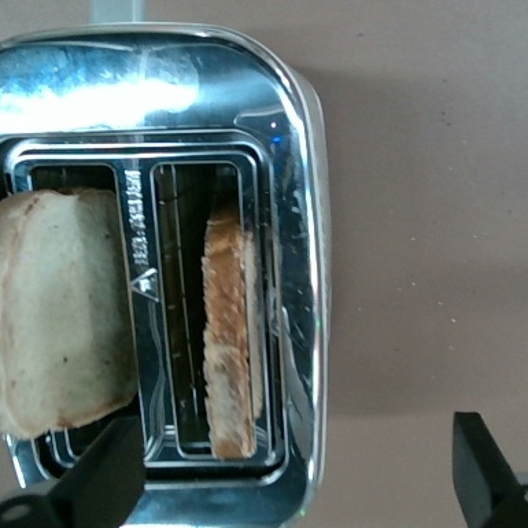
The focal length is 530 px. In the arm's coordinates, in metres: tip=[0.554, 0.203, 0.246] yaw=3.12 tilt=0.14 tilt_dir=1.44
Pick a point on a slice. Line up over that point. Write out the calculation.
Slice: at (43, 336)
Going straight down, the gripper lands at: (313, 328)
Gap right in the image ≈ -0.102 m
Gap up in the image ≈ 0.014 m
Image right, in the arm's axes = (cos(yaw), sin(yaw)) = (cos(3.12), sin(3.12)) = (-1.000, 0.022)
Image up, in the arm's axes = (-sin(yaw), cos(yaw)) = (-0.022, -1.000)
Move = gap right × image right + gap up × image up = -0.102 × (-1.000, 0.022) + 0.014 × (-0.022, -1.000) = (0.102, -0.016) m
New position = tip + move = (0.554, 0.203) + (0.102, -0.016) = (0.656, 0.187) m
Distance to move = √(0.102² + (-0.016)²) = 0.103 m
Lined up before the move (within 0.02 m)? 0.103 ≥ 0.02, so no
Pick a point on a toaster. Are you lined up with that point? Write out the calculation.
Toaster: at (158, 114)
Going straight down, the gripper lands at: (313, 328)
Gap right in the image ≈ -0.059 m
Gap up in the image ≈ 0.096 m
Image right, in the arm's axes = (cos(yaw), sin(yaw)) = (cos(3.12), sin(3.12)) = (-1.000, 0.022)
Image up, in the arm's axes = (-sin(yaw), cos(yaw)) = (-0.022, -1.000)
Move = gap right × image right + gap up × image up = -0.059 × (-1.000, 0.022) + 0.096 × (-0.022, -1.000) = (0.057, -0.097) m
New position = tip + move = (0.554, 0.203) + (0.057, -0.097) = (0.611, 0.106) m
Distance to move = √(0.057² + (-0.097)²) = 0.113 m
Lined up (within 0.02 m)? 0.113 ≥ 0.02, so no
